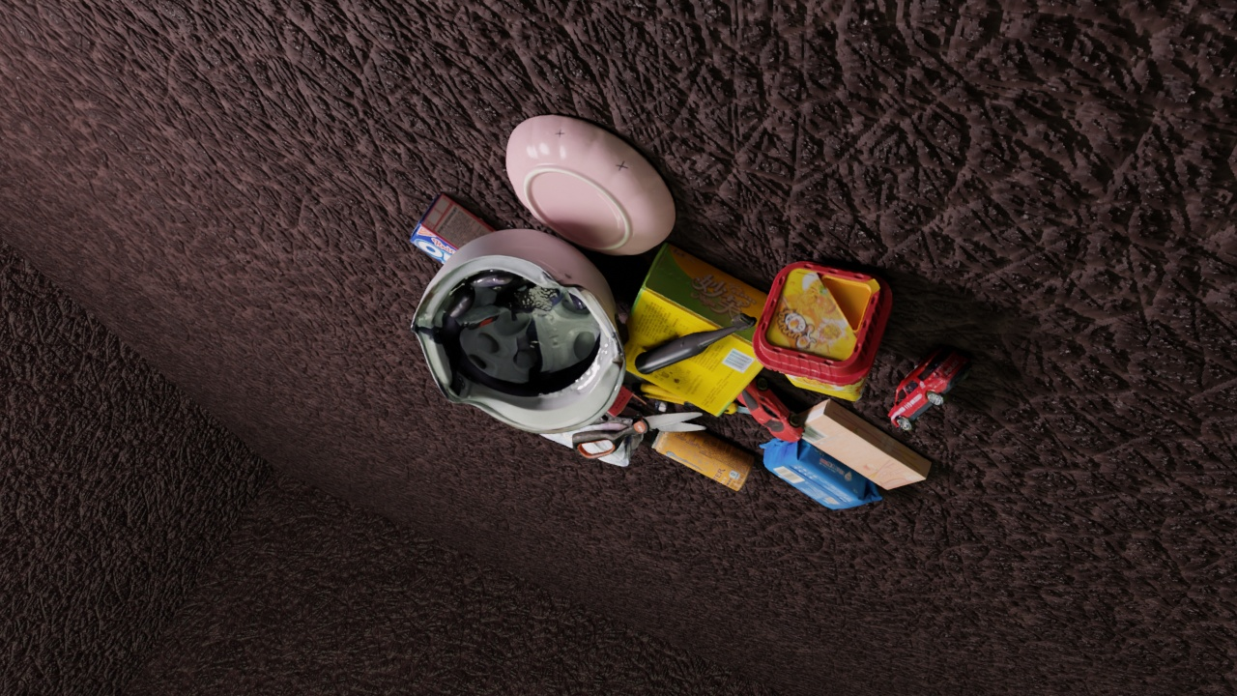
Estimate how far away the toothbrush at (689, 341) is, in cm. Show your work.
Edges: (634, 367), (755, 319)
Physical size parallel to the image plane ≈ 13.7 cm
Apparent size = √((755 − 634)² + (367 − 319)²) = 130 px
Focal length ≈ 890 px
Distance from the camera = focal length × physical size / apparent size = 890 × 13.7 / 130 = 93.8 cm
